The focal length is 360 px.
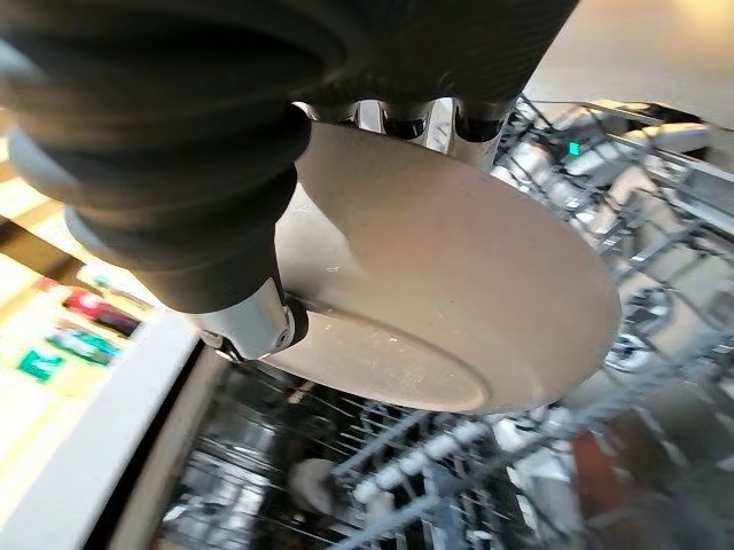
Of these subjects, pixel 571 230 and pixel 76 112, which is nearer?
pixel 76 112

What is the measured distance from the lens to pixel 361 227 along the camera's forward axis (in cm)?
10.2

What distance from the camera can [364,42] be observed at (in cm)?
5.7

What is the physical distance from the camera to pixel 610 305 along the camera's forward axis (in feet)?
0.43

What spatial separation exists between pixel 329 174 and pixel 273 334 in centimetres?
4.7

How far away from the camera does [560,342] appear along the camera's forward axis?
0.12 m

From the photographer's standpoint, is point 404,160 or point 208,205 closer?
point 208,205

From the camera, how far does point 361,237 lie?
4.05 inches

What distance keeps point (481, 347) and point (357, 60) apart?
0.09 m

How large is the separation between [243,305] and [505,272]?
0.243ft

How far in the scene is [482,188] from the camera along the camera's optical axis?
0.10 metres

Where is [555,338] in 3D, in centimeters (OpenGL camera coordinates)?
(6.9, -1.5, -12.3)

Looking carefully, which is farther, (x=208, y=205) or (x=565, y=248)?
(x=565, y=248)

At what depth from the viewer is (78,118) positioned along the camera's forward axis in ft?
0.15

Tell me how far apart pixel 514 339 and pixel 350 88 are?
0.09 metres

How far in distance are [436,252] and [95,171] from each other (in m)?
0.08

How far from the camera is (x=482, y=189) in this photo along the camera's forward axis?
0.332 ft

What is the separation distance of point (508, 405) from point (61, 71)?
0.17 m

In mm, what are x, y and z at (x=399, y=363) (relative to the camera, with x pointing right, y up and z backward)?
(23, -33, -170)

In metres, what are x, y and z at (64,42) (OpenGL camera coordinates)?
(-0.032, 0.028, -0.040)

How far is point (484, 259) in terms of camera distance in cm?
10.5
